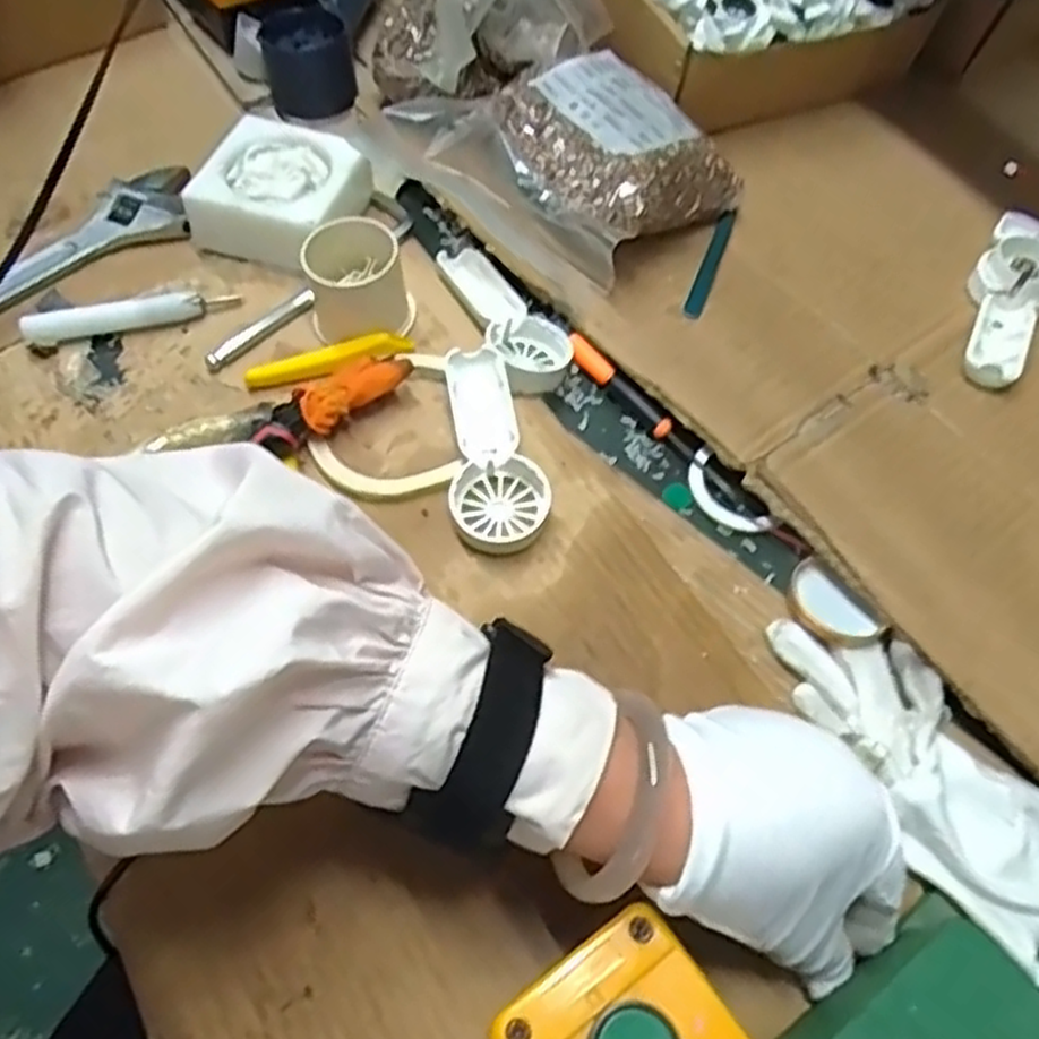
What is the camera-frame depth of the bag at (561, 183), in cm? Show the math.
Edges: (426, 96), (607, 290)
Physical span across the view ≈ 16.1 cm
Span in pixels = √((607 − 426)² + (290 − 96)²) = 265 px
Focal length ≈ 880 px
Depth = focal length × physical span ÷ span in pixels = 880 × 16.1 ÷ 265 = 53.5 cm
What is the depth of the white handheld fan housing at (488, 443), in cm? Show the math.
Edges: (492, 349), (495, 554)
Physical span across the view ≈ 10.4 cm
Span in pixels = √((495 − 492)² + (554 − 349)²) = 205 px
Depth = focal length × physical span ÷ span in pixels = 880 × 10.4 ÷ 205 = 44.6 cm
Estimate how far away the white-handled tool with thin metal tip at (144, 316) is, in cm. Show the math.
Edges: (21, 333), (241, 296)
Physical span across the view ≈ 12.6 cm
Span in pixels = √((241 − 21)² + (333 − 296)²) = 223 px
Depth = focal length × physical span ÷ span in pixels = 880 × 12.6 ÷ 223 = 49.7 cm
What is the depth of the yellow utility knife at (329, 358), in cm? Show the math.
Edges: (245, 384), (405, 338)
Physical span across the view ≈ 9.1 cm
Span in pixels = √((405 − 245)² + (384 − 338)²) = 166 px
Depth = focal length × physical span ÷ span in pixels = 880 × 9.1 ÷ 166 = 48.2 cm
